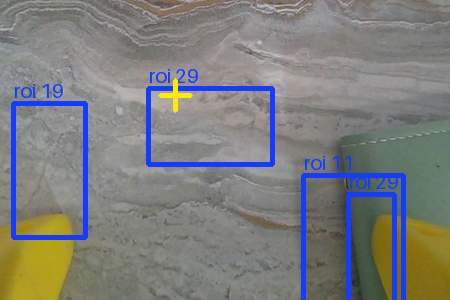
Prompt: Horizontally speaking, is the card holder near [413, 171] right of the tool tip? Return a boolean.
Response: True

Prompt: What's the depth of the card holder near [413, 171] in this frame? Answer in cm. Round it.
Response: 10 cm.

